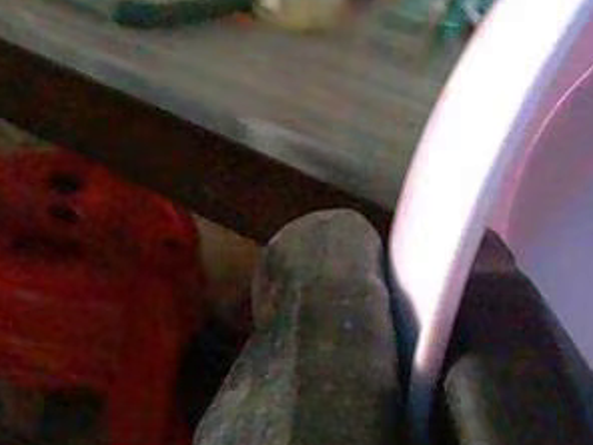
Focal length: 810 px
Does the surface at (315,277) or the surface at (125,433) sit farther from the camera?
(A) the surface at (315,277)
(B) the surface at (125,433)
B
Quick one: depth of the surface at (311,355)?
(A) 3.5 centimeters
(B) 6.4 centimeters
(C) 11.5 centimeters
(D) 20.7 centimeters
B
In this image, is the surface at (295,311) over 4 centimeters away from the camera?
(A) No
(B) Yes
B
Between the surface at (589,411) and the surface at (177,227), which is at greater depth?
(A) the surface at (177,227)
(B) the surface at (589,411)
A
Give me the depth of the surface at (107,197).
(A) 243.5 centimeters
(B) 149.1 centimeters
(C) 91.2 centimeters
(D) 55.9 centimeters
C
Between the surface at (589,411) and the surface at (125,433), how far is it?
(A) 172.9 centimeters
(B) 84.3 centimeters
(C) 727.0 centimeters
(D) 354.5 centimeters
B
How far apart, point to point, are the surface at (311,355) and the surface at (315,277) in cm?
1.0 centimeters
